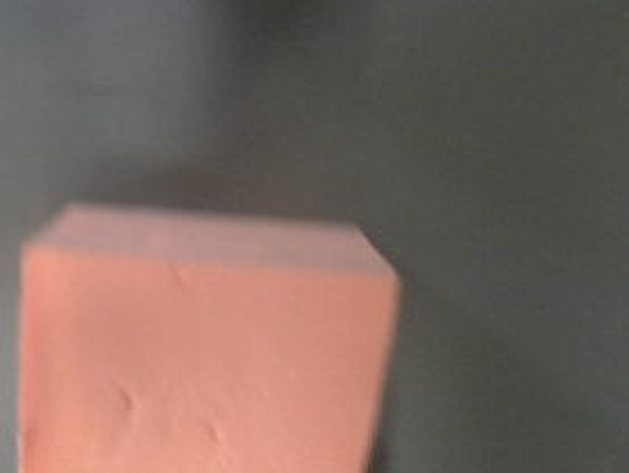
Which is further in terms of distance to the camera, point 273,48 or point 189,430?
point 273,48

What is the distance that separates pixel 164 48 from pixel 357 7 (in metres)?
0.041

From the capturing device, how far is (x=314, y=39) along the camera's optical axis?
0.747 ft

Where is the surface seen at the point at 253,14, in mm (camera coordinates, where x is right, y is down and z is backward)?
(-13, -46, -226)

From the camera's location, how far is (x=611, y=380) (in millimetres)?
246

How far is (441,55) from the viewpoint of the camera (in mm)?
231

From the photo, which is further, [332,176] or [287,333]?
[332,176]

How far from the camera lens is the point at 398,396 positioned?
24.2 centimetres

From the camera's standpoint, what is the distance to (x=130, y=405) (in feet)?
0.563

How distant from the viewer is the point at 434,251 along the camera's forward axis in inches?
9.35

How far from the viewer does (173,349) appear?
0.560 feet

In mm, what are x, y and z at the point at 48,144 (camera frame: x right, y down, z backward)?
(-57, -20, -227)

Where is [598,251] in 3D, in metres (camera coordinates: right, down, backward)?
(0.062, 0.003, -0.241)

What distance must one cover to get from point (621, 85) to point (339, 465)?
0.109 m

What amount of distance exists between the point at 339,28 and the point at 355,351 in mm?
82

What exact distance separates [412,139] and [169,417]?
0.296ft

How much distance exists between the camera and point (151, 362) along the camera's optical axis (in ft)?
0.560

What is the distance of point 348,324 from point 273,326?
12 millimetres

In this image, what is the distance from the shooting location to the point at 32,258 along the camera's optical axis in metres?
0.166

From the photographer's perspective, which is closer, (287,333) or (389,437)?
(287,333)

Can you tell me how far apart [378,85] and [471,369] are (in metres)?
0.067
